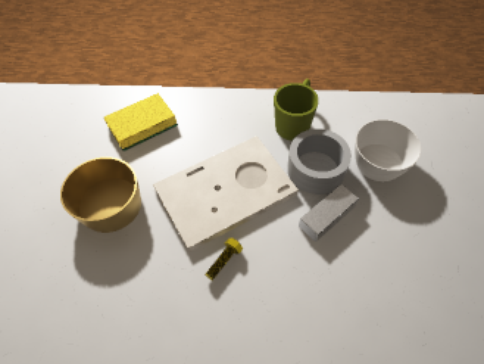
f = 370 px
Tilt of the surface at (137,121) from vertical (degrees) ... 90°
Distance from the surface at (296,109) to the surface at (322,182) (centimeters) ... 17.7 cm
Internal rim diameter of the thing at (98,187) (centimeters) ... 10.8 cm
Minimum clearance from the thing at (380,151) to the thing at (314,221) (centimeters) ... 4.9 cm
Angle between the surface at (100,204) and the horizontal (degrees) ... 0°
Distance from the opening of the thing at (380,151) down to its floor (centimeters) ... 4.9 cm
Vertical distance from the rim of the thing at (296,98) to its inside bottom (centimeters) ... 7.0 cm
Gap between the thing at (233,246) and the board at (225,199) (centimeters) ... 1.6 cm
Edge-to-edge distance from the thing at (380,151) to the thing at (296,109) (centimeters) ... 7.8 cm
